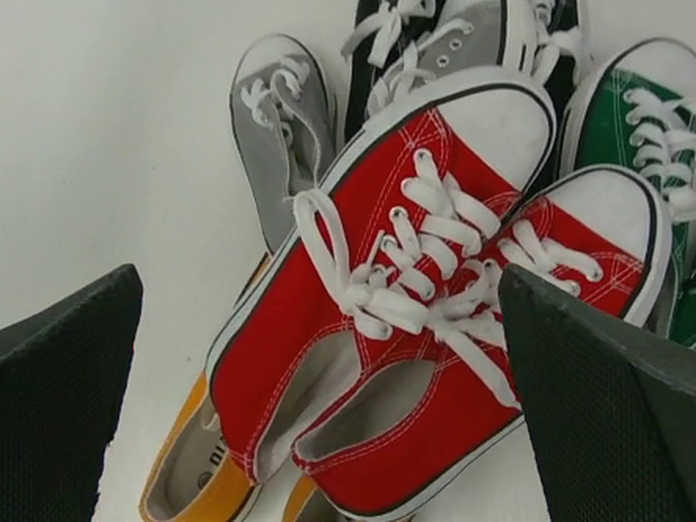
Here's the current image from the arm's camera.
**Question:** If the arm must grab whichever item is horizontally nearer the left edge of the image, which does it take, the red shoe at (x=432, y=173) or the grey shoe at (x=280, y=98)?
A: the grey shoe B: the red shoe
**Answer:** A

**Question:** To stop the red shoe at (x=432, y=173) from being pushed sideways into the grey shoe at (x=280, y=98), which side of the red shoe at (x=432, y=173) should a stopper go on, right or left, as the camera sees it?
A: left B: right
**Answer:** A

